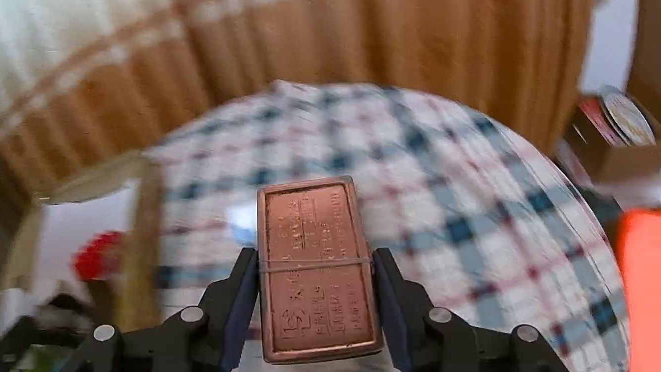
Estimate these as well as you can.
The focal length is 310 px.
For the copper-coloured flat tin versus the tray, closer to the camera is the copper-coloured flat tin.
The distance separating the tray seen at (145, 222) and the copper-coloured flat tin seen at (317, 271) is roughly 0.212 m.
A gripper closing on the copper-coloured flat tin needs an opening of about 0.041 m.
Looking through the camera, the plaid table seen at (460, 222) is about 0.215 m away.
